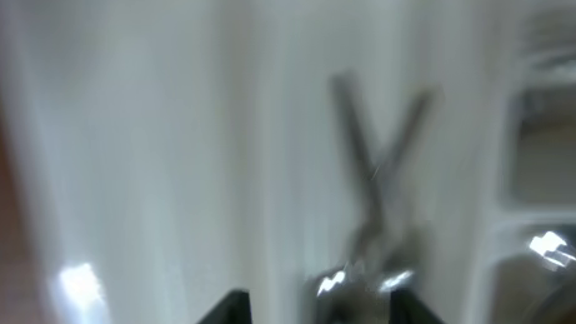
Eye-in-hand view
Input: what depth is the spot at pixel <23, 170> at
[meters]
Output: 0.221 m
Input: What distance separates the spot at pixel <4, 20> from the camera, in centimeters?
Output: 19.9 cm
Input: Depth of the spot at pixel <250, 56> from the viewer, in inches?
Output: 7.5 in
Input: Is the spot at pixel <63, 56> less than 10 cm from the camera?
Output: no
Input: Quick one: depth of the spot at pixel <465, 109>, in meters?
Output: 0.183 m
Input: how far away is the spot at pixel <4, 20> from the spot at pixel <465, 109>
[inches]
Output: 8.6 in
